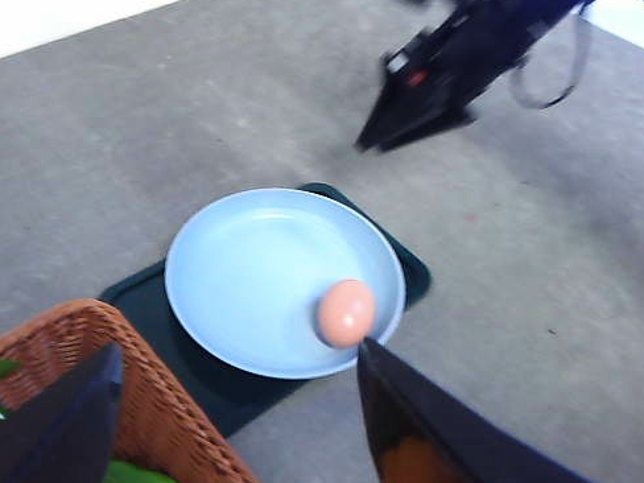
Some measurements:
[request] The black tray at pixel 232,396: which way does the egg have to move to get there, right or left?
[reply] Left.
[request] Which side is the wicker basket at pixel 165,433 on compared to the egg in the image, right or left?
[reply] Left.
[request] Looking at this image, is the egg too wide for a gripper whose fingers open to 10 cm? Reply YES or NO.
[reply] NO.
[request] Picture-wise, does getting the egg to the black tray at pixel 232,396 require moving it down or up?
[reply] Down.
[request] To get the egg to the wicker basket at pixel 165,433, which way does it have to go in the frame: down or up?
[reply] Down.
